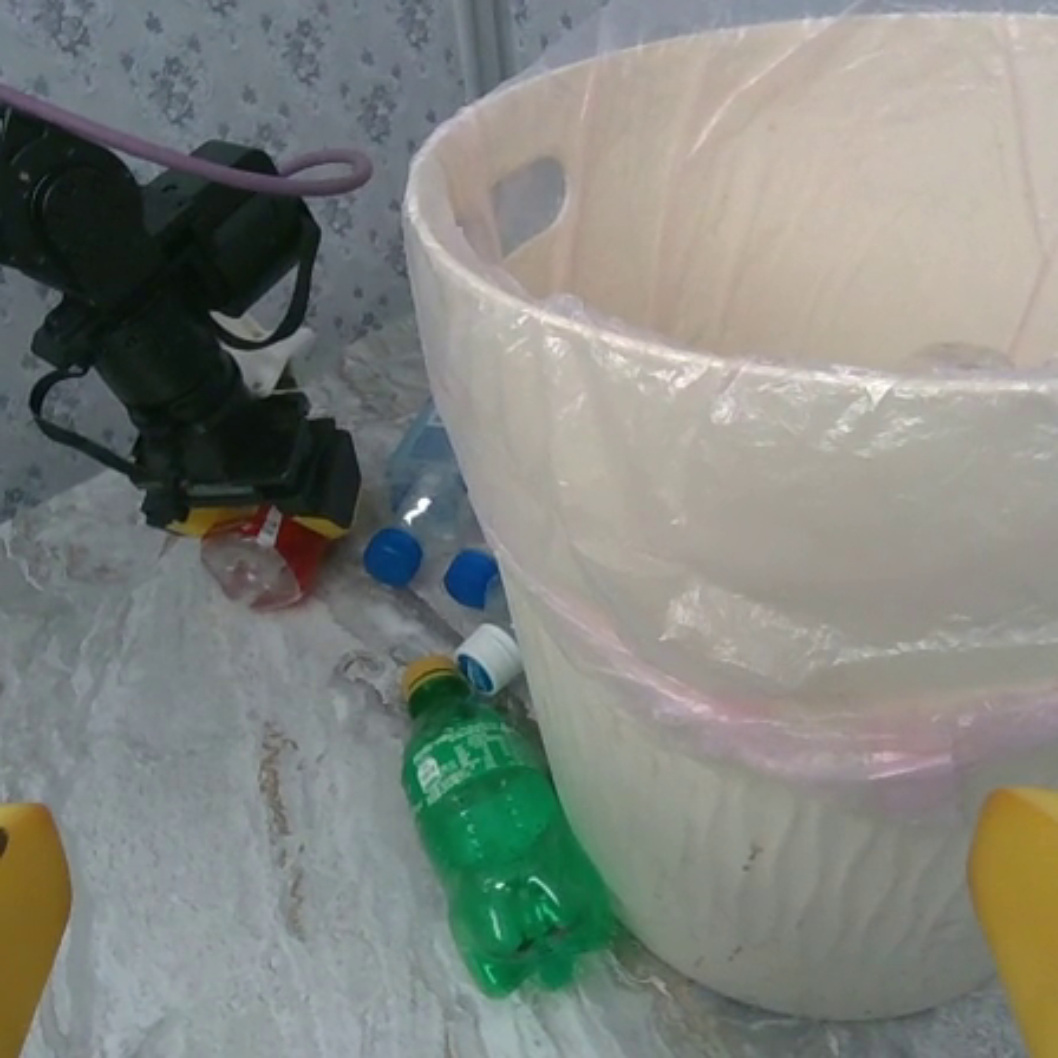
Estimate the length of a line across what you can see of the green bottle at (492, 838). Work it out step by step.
True span ≈ 15.8 cm
Edge pixels: (409, 668), (564, 984)
Span in the image = √((564 − 409)² + (984 − 668)²) = 352 px
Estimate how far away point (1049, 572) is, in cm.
16.3
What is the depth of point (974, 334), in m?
0.383
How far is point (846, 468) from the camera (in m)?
0.161
